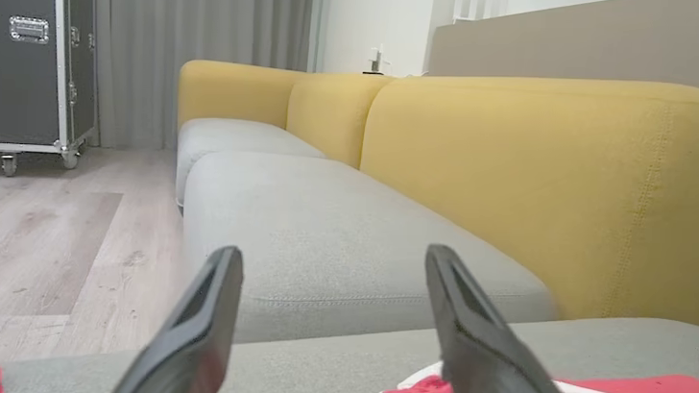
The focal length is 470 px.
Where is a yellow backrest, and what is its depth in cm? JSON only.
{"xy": [601, 175], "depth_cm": 75.0}
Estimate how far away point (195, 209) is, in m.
1.040
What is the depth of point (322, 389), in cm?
35.9
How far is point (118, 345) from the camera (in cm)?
102.8
